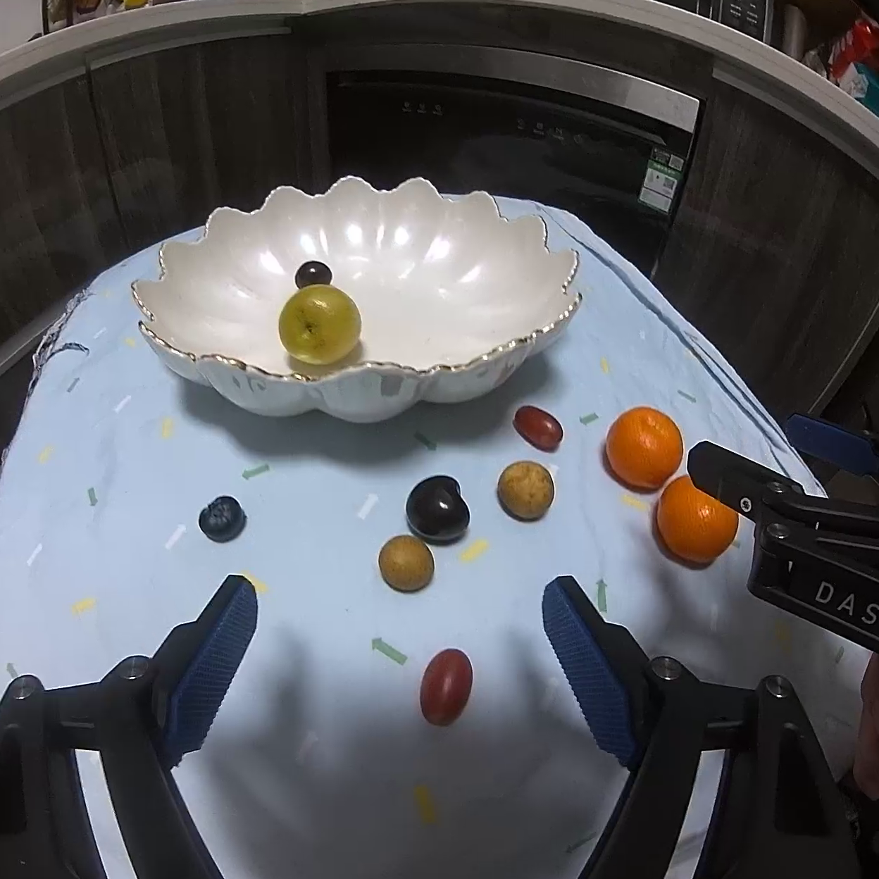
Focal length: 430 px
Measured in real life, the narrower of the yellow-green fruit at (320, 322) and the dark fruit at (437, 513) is the dark fruit.
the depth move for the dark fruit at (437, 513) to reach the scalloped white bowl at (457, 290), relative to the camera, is farther
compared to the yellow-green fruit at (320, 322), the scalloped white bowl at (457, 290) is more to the right in this shot.
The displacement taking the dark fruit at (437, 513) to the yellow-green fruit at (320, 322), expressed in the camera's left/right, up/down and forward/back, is 5.8 cm to the left, 9.6 cm up and 3.8 cm forward.
